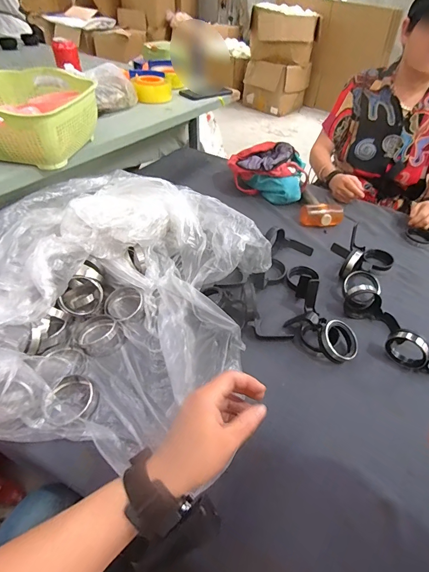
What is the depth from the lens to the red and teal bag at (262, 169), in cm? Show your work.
Edge pixels: (232, 173), (307, 173)
Actual size parallel to the image plane ≈ 22.3 cm
Size in the image = 307 - 232 = 75 px
Focal length ≈ 340 px
Depth = focal length × actual size / size in the image = 340 × 22.3 / 75 = 101.1 cm
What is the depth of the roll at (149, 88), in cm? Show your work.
Edge pixels: (134, 89), (171, 89)
Actual size parallel to the image plane ≈ 10.8 cm
Size in the image = 171 - 134 = 37 px
Depth = focal length × actual size / size in the image = 340 × 10.8 / 37 = 99.2 cm
